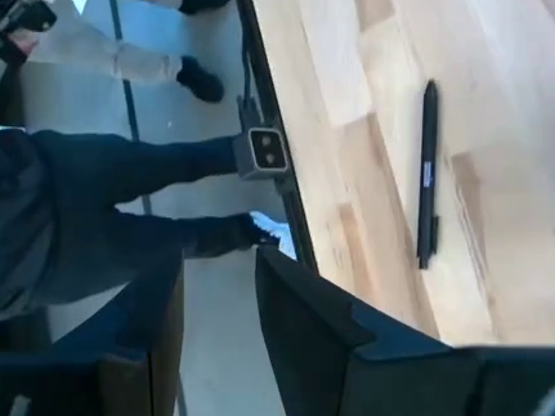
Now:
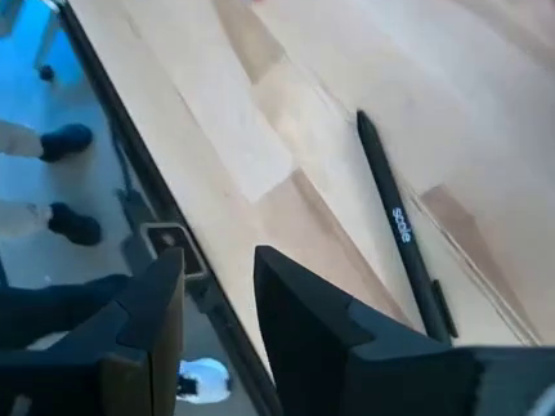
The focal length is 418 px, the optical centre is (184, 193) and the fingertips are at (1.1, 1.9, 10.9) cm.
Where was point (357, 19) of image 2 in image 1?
[460, 1]
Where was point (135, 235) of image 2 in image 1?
[243, 133]
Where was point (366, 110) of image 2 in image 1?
[437, 81]
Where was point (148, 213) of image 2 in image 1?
[257, 116]
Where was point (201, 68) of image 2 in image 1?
[324, 4]
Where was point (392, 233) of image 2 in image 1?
[419, 178]
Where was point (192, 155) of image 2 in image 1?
[300, 79]
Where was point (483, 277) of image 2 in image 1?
[469, 223]
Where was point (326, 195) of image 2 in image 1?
[387, 137]
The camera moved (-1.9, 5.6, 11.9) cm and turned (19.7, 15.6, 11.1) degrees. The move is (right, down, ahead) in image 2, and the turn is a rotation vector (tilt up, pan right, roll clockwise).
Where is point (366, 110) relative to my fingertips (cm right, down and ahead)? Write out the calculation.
In image 1: (437, 81)
Lens distortion: small
Corrected for the turn = (437, 81) rotated by (-19.7, -15.6, -11.1) degrees = (285, 202)
Disparity in y = 202 - 110 = 92 px
Pixels from centre = 202 - 193 = 9 px
Depth = (focal length × move down - pixels from centre × move ahead) / disparity = (418 × 5.6 - 9 × 11.9) / 92 = (2340.8 - 107.1) / 92 = 2233.7 / 92 = 24.3 cm
Right of the camera = (x - centre x) × depth / focal length = (366 - 184) × 24.3 / 418 = 10.6 cm
Down from the camera = (y - centre y) × depth / focal length = (110 - 193) × 24.3 / 418 = -4.8 cm
Offset = (right, down, depth) - fingertips = (10.6, -4.8, 24.3) - (1.1, 1.9, 10.9) = (9.5, -6.7, 13.4) cm
Between the fingers? no
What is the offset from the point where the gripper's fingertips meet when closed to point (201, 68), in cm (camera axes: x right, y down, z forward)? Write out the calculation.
In image 1: (324, 4)
Lens distortion: small
Corrected for the turn = (324, 4) rotated by (-19.7, -15.6, -11.1) degrees = (178, 153)
Disparity in y = 153 - 68 = 85 px
Pixels from centre = 153 - 193 = -40 px
Depth = (focal length × move down - pixels from centre × move ahead) / disparity = (418 × 5.6 - (-40) × 11.9) / 85 = (2340.8 - (-476)) / 85 = 2816.8 / 85 = 33.1 cm
Right of the camera = (x - centre x) × depth / focal length = (201 - 184) × 33.1 / 418 = 1.3 cm
Down from the camera = (y - centre y) × depth / focal length = (68 - 193) × 33.1 / 418 = -9.9 cm
Offset = (right, down, depth) - fingertips = (1.3, -9.9, 33.1) - (1.1, 1.9, 10.9) = (0.2, -11.8, 22.2) cm
Between the fingers? no
